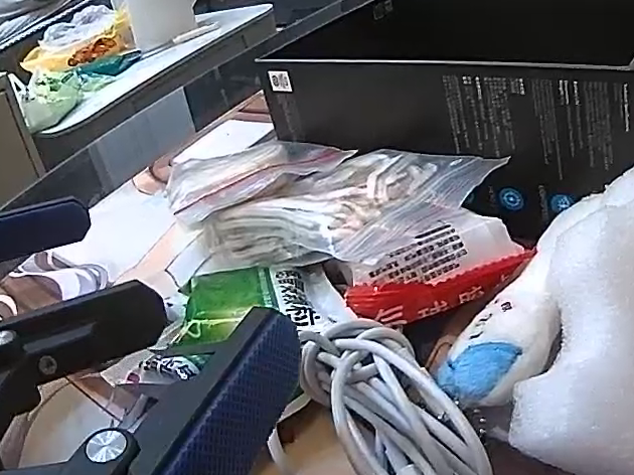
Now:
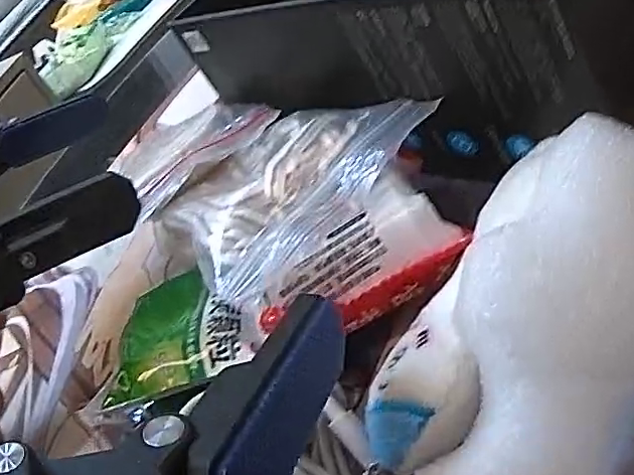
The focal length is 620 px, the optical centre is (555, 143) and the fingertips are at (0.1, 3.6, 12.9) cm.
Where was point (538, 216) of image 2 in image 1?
[611, 220]
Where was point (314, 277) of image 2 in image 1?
[402, 265]
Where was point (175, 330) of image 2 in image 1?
[250, 298]
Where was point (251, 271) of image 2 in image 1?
[361, 245]
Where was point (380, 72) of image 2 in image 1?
[462, 130]
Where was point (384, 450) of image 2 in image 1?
[482, 377]
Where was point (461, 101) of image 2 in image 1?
[526, 160]
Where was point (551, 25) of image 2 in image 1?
[620, 105]
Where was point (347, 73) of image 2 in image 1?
[428, 127]
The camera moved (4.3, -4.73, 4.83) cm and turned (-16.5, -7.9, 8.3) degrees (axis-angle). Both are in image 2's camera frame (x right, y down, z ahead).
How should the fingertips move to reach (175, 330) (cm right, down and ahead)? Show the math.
Same point in image 1: (250, 298)
Lens distortion: too large to triangulate
Depth by eye: about 15.2 cm
Right of the camera: about -11.2 cm
Down from the camera: about 5.5 cm
Offset = (right, down, depth) - fingertips = (-11.2, 5.5, 15.2) - (0.1, 3.6, 12.9) = (-11.3, 1.9, 2.3) cm
Would closing now pinch that exact spot? no
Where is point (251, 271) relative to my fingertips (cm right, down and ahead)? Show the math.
Same point in image 1: (361, 245)
Lens distortion: too large to triangulate
Depth by eye: about 13.4 cm
Right of the camera: about -7.3 cm
Down from the camera: about 3.1 cm
Offset = (right, down, depth) - fingertips = (-7.3, 3.1, 13.4) - (0.1, 3.6, 12.9) = (-7.4, -0.5, 0.5) cm
Would closing now pinch that exact spot? no
